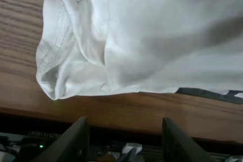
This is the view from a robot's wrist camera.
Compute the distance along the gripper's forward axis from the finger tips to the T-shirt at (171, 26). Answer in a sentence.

Projected onto the approach axis, the distance from the fingertips to the T-shirt at (171, 26) comes to 5.4 cm.

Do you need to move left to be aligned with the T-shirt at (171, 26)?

No.

